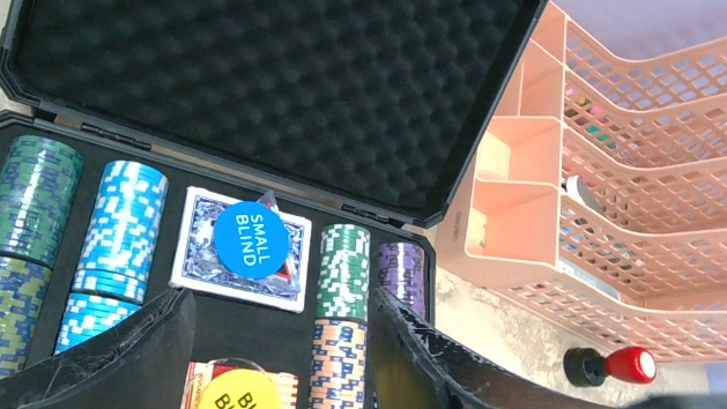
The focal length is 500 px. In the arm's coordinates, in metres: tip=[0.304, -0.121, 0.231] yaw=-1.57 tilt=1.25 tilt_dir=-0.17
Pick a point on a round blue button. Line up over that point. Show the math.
Round blue button: at (249, 229)
Going straight down, the gripper lands at: (135, 360)
Offset right in the image ≈ 0.044 m
Offset up in the image ≈ 0.075 m
Image right, in the arm's axes = (cos(yaw), sin(yaw)) = (cos(-1.57), sin(-1.57)) = (0.001, -1.000)
Image up, in the arm's axes = (-sin(yaw), cos(yaw)) = (1.000, 0.001)
Move = offset right × image right + offset up × image up = 0.044 × (0.001, -1.000) + 0.075 × (1.000, 0.001) = (0.075, -0.044) m
New position = tip + move = (0.304, -0.121) + (0.075, -0.044) = (0.379, -0.165) m
Length of the move = √(0.075² + (-0.044)²) = 0.087 m
Lined up before the move (within 0.02 m)? 0.087 ≥ 0.02, so no
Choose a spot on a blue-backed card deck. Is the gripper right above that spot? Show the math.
Blue-backed card deck: at (201, 275)
Going straight down, the gripper lands at: (135, 360)
Offset right in the image ≈ 0.022 m
Offset up in the image ≈ 0.047 m
Image right, in the arm's axes = (cos(yaw), sin(yaw)) = (cos(-1.57), sin(-1.57)) = (0.001, -1.000)
Image up, in the arm's axes = (-sin(yaw), cos(yaw)) = (1.000, 0.001)
Move = offset right × image right + offset up × image up = 0.022 × (0.001, -1.000) + 0.047 × (1.000, 0.001) = (0.047, -0.022) m
New position = tip + move = (0.304, -0.121) + (0.047, -0.022) = (0.351, -0.143) m
Length of the move = √(0.047² + (-0.022)²) = 0.052 m
Lined up (within 0.02 m)? 0.052 ≥ 0.02, so no
